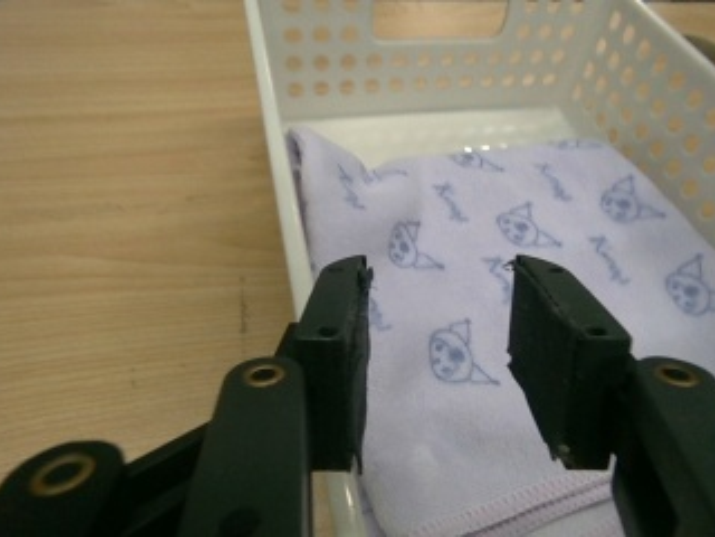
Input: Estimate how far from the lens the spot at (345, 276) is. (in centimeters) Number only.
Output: 9.5
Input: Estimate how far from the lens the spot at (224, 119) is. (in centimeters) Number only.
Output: 28.9
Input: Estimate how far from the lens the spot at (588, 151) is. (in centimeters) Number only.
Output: 25.0
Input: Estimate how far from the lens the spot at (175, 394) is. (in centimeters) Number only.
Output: 19.1
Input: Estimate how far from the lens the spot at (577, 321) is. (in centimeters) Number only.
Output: 7.5
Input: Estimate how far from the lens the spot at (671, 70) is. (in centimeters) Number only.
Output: 23.2
